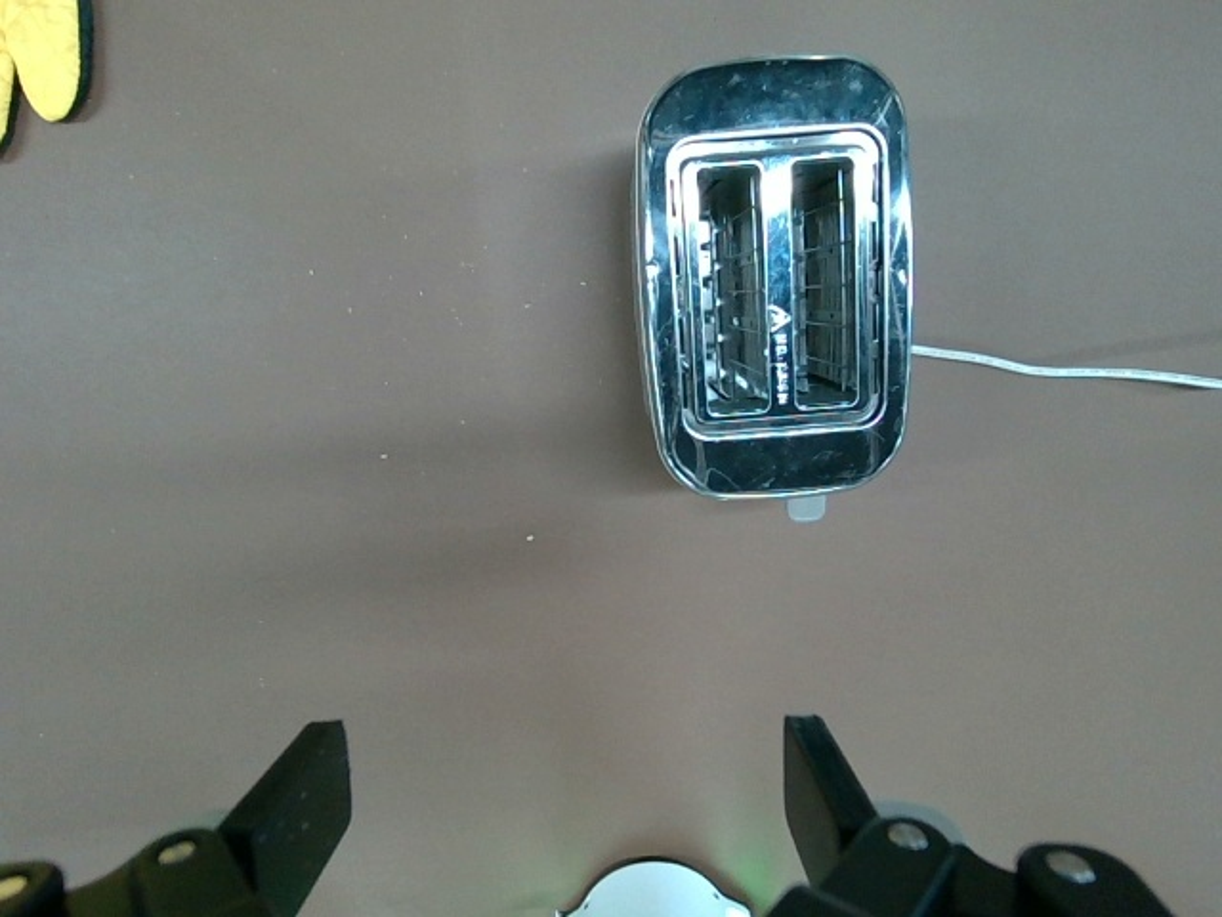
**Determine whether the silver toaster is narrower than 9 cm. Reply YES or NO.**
NO.

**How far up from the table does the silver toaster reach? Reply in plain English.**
It stands 18 cm high.

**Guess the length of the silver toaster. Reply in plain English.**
That's around 24 cm.

